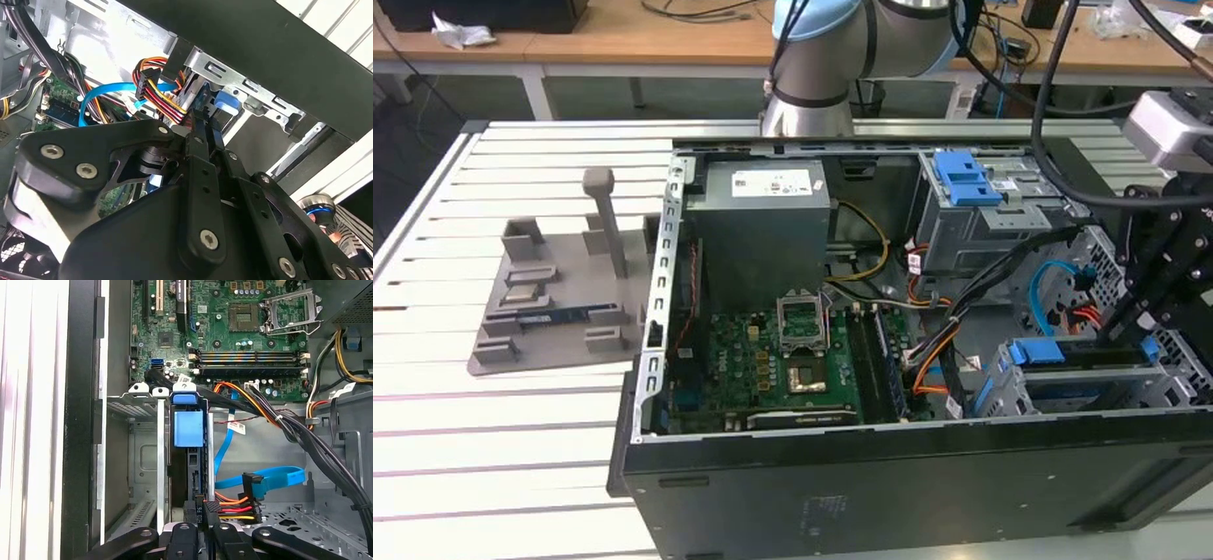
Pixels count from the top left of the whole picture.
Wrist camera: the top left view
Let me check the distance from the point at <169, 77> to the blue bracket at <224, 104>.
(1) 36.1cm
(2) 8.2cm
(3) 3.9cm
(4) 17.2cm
3
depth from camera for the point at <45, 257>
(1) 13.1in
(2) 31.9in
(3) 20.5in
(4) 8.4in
1
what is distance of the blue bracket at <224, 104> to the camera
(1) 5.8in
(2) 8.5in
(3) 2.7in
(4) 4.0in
1
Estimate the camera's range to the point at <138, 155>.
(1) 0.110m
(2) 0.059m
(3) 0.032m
1
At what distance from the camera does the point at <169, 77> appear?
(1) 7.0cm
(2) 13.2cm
2
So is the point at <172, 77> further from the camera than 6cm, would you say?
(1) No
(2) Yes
2
